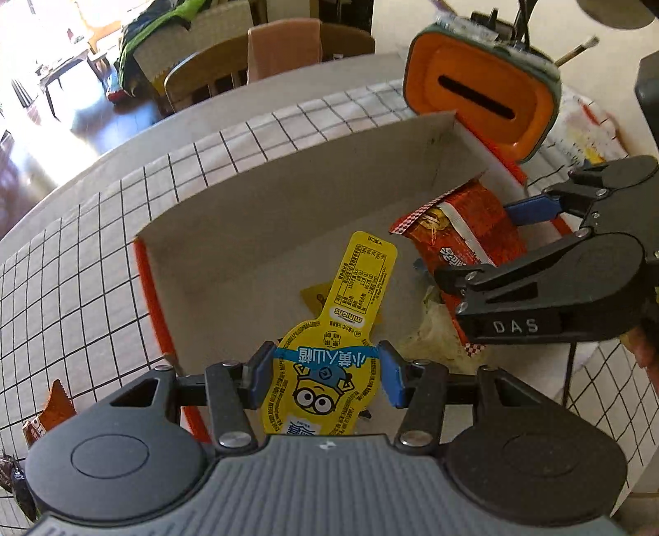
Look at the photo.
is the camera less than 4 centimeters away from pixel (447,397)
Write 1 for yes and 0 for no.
0
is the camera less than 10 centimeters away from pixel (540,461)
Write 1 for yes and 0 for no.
1
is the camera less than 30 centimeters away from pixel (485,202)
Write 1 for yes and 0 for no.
1
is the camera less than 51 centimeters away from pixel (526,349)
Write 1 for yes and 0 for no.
1
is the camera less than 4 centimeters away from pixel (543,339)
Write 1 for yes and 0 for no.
0
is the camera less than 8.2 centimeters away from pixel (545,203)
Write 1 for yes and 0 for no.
0
